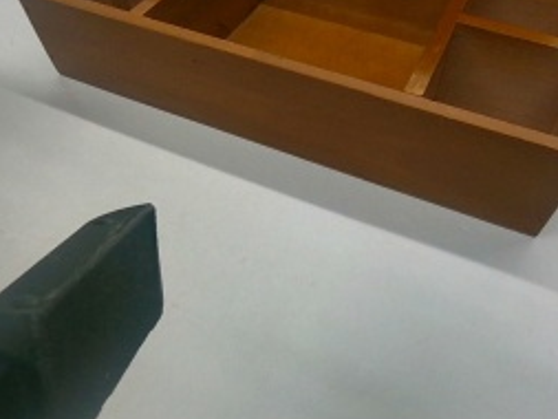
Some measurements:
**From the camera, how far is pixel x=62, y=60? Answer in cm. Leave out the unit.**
26.1

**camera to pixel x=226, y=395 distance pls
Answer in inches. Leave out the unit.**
6.5

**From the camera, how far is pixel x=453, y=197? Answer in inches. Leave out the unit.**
7.8

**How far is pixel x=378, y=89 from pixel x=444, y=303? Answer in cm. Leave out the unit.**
8.5

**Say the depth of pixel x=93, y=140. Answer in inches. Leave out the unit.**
9.5

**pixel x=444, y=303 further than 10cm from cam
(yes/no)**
Yes

